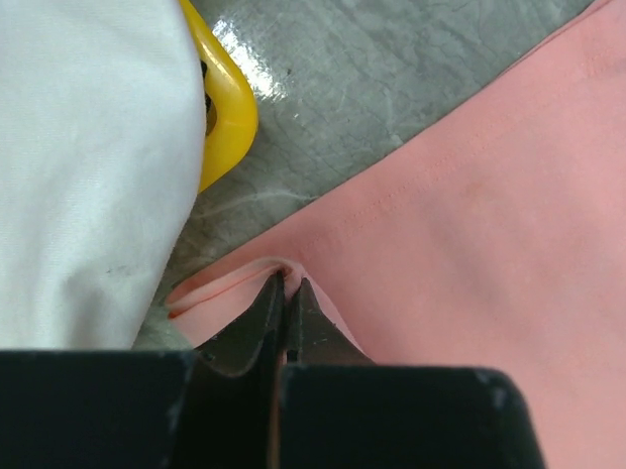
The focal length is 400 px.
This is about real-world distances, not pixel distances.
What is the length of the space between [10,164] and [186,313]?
10.7cm

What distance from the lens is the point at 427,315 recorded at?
0.217m

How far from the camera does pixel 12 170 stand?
0.105m

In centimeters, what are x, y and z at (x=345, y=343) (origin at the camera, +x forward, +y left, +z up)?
(8.6, -0.7, -2.4)

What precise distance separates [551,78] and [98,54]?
0.195 meters

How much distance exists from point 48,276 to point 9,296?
0.017 m

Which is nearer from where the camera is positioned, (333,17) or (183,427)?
(183,427)

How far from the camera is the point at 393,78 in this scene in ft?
0.594

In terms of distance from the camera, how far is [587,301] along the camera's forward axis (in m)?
0.229

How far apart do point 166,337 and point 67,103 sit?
136 mm

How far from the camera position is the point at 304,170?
0.187 meters

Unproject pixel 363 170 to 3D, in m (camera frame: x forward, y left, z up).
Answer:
(0.191, -0.024, 0.030)

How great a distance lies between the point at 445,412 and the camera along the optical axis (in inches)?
1.22

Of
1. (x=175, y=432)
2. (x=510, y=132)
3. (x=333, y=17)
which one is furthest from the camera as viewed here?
(x=510, y=132)

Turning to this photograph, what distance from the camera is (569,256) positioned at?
0.218m

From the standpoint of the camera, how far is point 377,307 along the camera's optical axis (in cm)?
21.1

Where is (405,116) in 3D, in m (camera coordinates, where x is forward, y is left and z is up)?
(0.186, -0.043, 0.055)

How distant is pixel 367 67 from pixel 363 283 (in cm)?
10.5

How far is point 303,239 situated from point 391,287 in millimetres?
55

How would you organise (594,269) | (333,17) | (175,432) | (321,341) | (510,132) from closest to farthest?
(175,432)
(321,341)
(333,17)
(510,132)
(594,269)

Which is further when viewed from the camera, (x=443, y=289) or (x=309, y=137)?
(x=443, y=289)

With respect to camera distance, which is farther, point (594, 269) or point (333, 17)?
point (594, 269)

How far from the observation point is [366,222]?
19.7 cm
